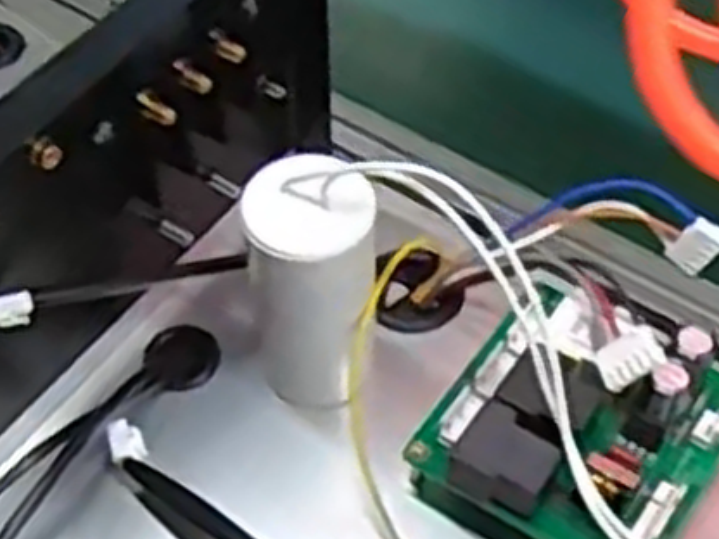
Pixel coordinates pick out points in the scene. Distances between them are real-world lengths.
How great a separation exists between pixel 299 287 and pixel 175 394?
0.09m

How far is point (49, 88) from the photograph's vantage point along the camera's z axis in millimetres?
367

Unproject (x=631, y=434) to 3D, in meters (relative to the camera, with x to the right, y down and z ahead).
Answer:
(0.094, 0.057, 0.448)

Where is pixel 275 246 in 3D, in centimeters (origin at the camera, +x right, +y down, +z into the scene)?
(-2.7, -0.8, 41.2)

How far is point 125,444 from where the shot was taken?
0.46 m

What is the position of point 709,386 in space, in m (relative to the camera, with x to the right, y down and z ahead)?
(0.123, 0.041, 0.460)

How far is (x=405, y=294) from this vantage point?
517 millimetres

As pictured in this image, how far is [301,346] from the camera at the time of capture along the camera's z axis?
459 millimetres

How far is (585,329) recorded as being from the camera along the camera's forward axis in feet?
1.49

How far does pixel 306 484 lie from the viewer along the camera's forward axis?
1.693 ft

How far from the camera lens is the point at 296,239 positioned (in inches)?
16.37

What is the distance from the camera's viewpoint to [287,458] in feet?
1.69

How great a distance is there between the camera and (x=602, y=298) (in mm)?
453
